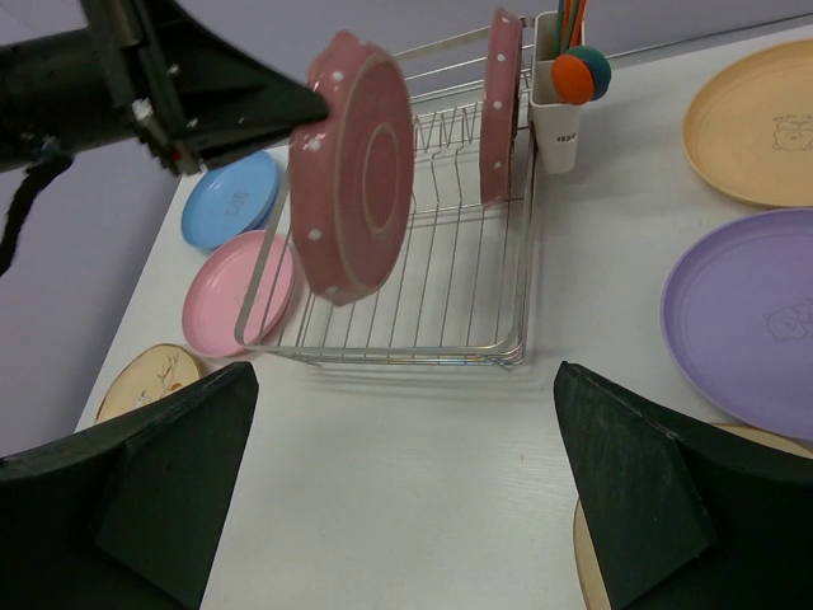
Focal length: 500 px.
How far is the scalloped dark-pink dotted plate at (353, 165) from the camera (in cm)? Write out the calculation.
Real span ≈ 17.2 cm
Edge pixels: (351, 33), (351, 301)
Span in the image = 301 − 33 = 268 px
Depth = focal length × real span ÷ span in the image = 500 × 17.2 ÷ 268 = 32.1 cm
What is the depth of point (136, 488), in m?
0.086
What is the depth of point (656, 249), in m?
0.486
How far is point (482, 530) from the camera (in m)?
0.442
